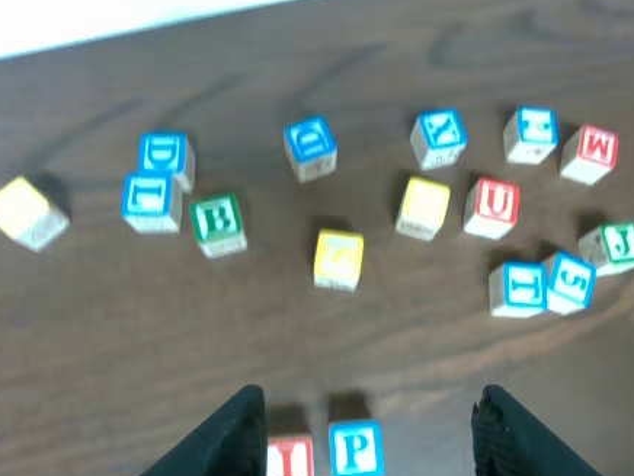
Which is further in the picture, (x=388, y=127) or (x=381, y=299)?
(x=388, y=127)

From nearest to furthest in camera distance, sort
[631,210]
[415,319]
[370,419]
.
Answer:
[370,419]
[415,319]
[631,210]

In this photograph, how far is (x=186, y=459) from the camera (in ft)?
0.22

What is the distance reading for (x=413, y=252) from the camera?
345 millimetres

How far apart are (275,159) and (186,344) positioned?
0.486 ft

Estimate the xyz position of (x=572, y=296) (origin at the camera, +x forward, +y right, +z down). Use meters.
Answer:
(0.304, 0.173, 0.040)

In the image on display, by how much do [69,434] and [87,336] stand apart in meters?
0.06

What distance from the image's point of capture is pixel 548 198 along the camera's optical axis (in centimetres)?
36.0

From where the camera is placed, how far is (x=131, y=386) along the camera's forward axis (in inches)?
12.37

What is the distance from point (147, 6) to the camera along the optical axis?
389 millimetres

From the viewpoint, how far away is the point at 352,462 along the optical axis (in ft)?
0.89

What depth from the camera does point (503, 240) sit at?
34.8cm

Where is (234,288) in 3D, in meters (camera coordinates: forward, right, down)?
(0.335, -0.056, 0.035)

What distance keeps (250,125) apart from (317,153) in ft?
0.23

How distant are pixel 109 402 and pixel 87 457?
33mm

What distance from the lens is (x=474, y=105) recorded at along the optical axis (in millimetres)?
386

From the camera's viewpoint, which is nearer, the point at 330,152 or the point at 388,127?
the point at 330,152

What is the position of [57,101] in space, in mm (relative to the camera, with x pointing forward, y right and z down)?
(380, -195, -104)

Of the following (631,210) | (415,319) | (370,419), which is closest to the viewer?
(370,419)

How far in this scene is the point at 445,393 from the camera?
31.3 cm

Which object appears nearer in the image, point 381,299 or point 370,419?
point 370,419

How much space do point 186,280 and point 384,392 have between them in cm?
15.5

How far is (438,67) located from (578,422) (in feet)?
0.98
